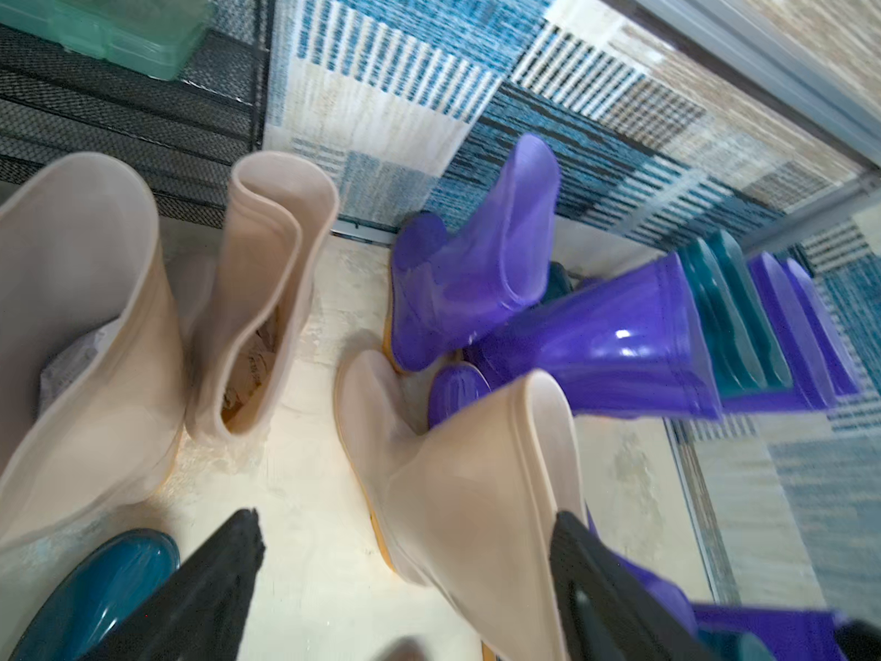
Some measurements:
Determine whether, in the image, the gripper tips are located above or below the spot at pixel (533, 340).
below
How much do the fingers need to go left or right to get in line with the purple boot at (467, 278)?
right 4.9 cm
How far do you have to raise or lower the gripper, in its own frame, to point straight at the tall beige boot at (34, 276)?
up 2.2 cm
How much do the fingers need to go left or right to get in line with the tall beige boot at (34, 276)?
left 19.0 cm
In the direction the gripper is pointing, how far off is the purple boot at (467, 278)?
approx. 22.3 cm
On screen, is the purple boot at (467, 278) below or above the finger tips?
above
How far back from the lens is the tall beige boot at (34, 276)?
approx. 18.8 cm
